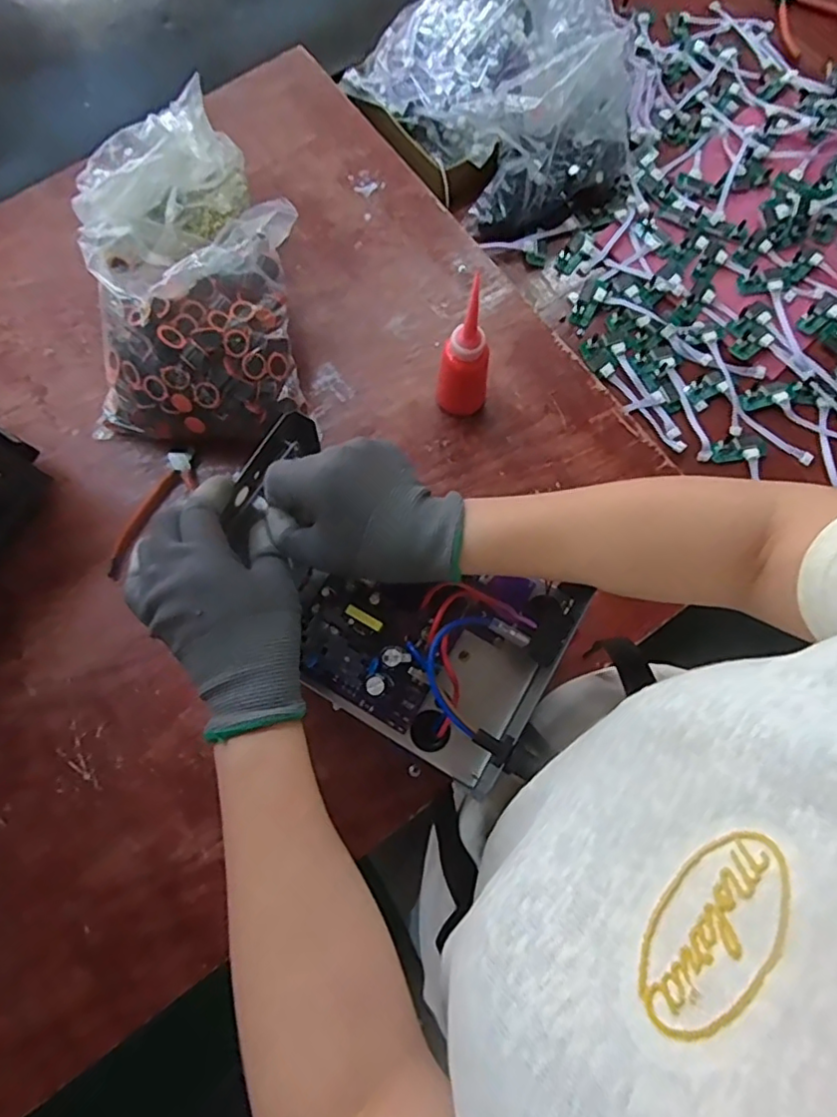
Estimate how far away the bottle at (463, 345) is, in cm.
54.4
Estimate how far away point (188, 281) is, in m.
0.495
